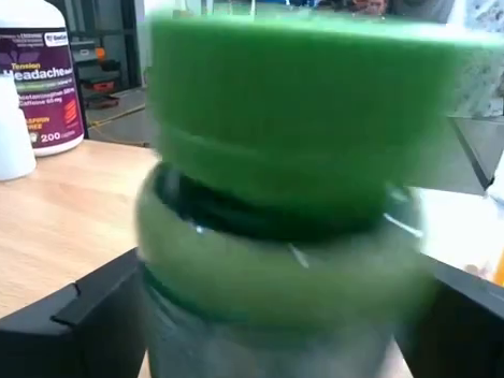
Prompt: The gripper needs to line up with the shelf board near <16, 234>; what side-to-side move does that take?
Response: 11.8 cm left.

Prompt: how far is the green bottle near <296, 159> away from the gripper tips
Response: ~6.1 cm.

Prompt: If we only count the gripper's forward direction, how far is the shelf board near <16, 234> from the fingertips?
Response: ~5.3 cm.

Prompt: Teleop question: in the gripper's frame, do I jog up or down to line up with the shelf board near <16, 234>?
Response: Down.

